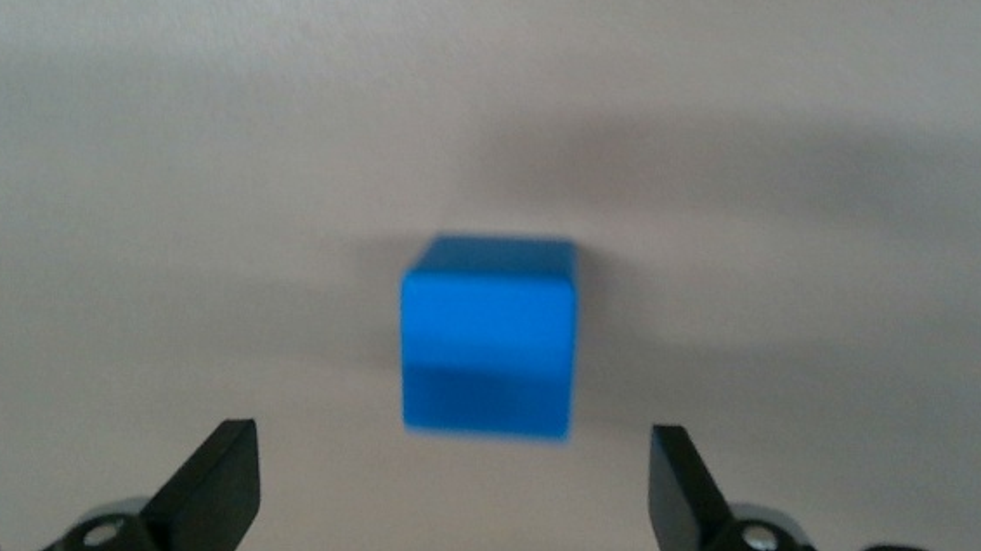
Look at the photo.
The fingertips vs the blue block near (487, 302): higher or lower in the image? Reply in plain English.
In the image, the fingertips appear lower than the blue block near (487, 302).
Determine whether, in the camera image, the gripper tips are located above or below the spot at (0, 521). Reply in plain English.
The gripper tips appear above the spot at (0, 521) in the camera image.
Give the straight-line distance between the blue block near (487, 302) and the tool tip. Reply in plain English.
The blue block near (487, 302) sits 3.8 centimeters from the gripper's fingertips.
